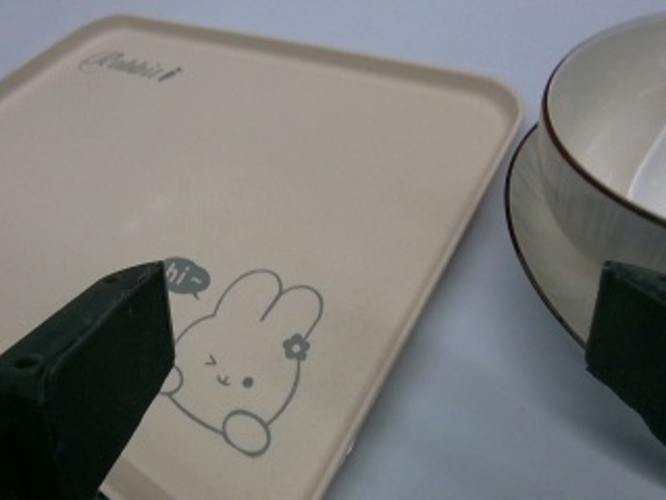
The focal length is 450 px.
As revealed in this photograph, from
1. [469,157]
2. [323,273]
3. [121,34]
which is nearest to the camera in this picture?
[323,273]

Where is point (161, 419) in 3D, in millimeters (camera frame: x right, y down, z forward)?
(-67, 66, 177)

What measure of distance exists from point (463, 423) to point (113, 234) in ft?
0.648

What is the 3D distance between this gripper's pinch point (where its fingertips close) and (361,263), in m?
0.093

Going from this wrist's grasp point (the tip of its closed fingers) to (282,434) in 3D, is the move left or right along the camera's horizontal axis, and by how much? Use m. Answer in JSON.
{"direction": "left", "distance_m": 0.029}

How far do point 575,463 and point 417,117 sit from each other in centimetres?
18.8

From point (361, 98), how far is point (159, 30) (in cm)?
20.9

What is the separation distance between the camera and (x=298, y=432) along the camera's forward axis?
16.5 centimetres

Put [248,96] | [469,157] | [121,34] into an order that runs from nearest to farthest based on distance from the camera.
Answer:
[469,157]
[248,96]
[121,34]

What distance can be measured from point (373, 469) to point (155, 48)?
0.354 m

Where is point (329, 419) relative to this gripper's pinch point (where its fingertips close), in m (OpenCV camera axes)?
(-0.011, 0.056, 0.054)

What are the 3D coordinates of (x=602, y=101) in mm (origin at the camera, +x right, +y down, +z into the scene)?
(103, -57, 170)

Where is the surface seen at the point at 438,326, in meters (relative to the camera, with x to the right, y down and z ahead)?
(0.043, 0.031, 0.183)

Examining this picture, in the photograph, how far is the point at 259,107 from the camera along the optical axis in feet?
0.957

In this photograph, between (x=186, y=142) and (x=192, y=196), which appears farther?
(x=186, y=142)

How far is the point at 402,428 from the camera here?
0.530 ft

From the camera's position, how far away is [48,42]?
1.351ft

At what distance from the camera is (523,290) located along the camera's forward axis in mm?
185

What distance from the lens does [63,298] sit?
0.732 ft

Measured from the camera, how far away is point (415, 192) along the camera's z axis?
225mm

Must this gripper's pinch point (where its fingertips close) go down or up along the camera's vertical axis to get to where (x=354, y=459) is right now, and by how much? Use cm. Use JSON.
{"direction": "down", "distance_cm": 6.7}

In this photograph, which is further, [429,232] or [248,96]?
[248,96]

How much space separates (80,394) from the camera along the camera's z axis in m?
0.064

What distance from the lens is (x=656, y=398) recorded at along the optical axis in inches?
3.03

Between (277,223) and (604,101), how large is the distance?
0.493 feet

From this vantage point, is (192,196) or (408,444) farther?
(192,196)

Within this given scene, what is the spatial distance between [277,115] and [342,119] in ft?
0.140
